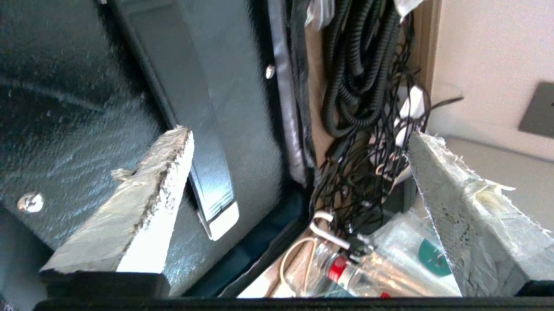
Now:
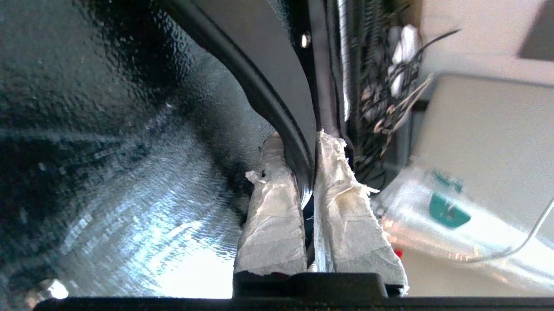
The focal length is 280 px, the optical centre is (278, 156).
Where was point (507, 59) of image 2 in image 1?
[508, 130]
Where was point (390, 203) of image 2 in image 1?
[380, 241]
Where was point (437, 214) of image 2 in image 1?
[426, 260]
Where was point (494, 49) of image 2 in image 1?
[496, 119]
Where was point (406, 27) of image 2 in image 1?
[414, 87]
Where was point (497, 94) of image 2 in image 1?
[498, 161]
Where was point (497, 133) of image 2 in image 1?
hidden
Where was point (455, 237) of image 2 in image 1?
[443, 286]
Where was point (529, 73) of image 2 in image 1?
[528, 146]
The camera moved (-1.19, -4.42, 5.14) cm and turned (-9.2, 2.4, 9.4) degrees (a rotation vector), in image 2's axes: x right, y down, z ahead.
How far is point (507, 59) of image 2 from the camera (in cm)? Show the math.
In image 1: (508, 130)
Lens distortion: small
With the camera's turn undone = (508, 130) rotated by (9.2, -2.4, -9.4) degrees = (486, 48)
Parallax in x = 486 - 507 = -21 px
Pixels from centre = 486 - 278 = 208 px
Depth = (focal length * move right - pixels from centre * move ahead) / parallax = (280 * (-1.19) - 208 * 5.14) / (-21) = (-333.2 - 1069.12) / (-21) = -1402.32 / (-21) = 66.8 cm
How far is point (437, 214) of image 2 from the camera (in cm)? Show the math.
In image 1: (426, 260)
Lens distortion: small
With the camera's turn undone = (426, 260) rotated by (9.2, -2.4, -9.4) degrees = (417, 187)
Parallax in y = 187 - 214 = -27 px
Pixels from centre = 187 - 156 = 31 px
Depth = (focal length * move down - pixels from centre * move ahead) / parallax = (280 * (-4.42) - 31 * 5.14) / (-27) = (-1237.6 - 159.34) / (-27) = -1396.94 / (-27) = 51.7 cm
